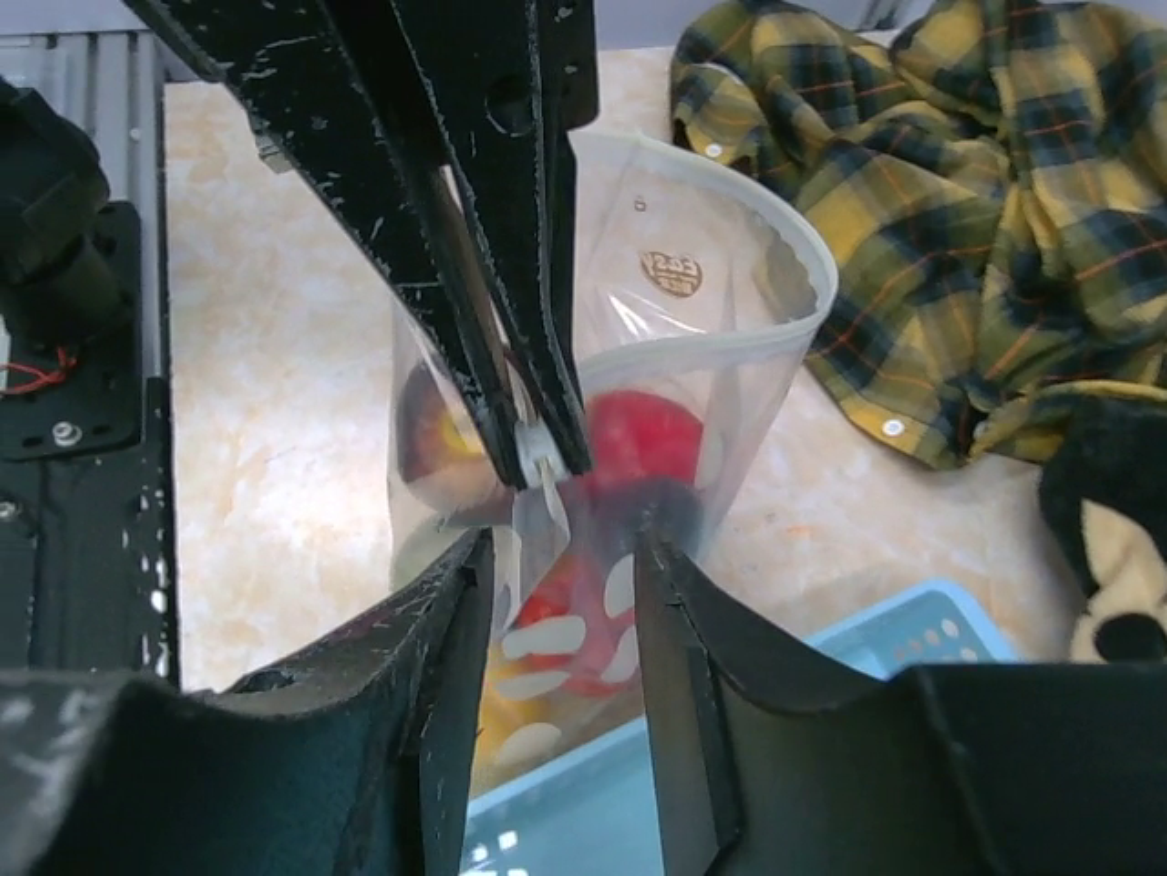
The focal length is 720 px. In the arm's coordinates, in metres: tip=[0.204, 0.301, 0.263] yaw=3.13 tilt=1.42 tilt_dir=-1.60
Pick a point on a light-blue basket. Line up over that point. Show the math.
Light-blue basket: pixel (577, 816)
Spot straight below the gripper: (506, 737)
Offset right in the picture ≈ 0.035 m
Offset up in the picture ≈ -0.036 m
Picture right, in the arm's axes = (cos(yaw), sin(yaw)) = (cos(3.13), sin(3.13)) = (-1.000, 0.012)
Picture up, in the arm's axes = (-sin(yaw), cos(yaw)) = (-0.012, -1.000)
Move = offset right * picture right + offset up * picture up = 0.035 * (-1.000, 0.012) + (-0.036) * (-0.012, -1.000) = (-0.035, 0.036) m
New position = tip + move = (0.204, 0.301) + (-0.035, 0.036) = (0.169, 0.337) m
Length of the move = sqrt((-0.035)^2 + 0.036^2) = 0.050 m
Lined up before moving (within 0.02 m)? 0.050 >= 0.02, so no
